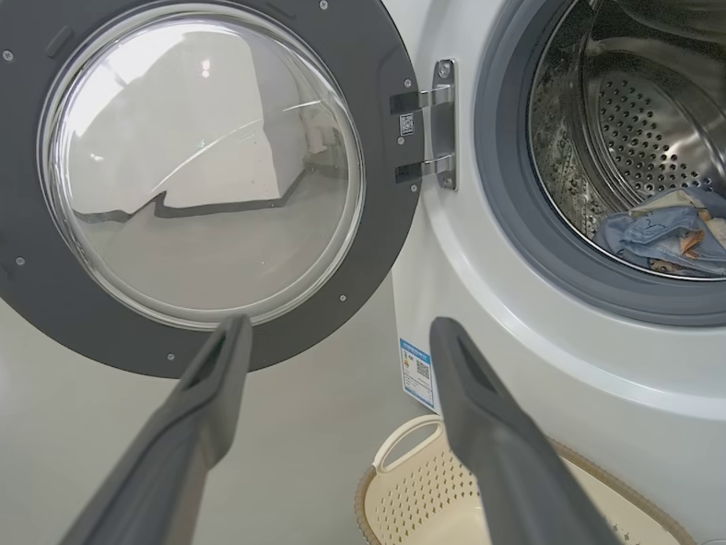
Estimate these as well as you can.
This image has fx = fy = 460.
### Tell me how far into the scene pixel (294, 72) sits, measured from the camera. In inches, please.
14.2 in

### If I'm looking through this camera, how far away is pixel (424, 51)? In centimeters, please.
45.1 cm

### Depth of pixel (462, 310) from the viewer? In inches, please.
21.6 in

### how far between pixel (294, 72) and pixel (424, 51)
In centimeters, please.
16.0 cm

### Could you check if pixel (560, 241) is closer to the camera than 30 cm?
no

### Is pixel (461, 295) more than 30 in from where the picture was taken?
no

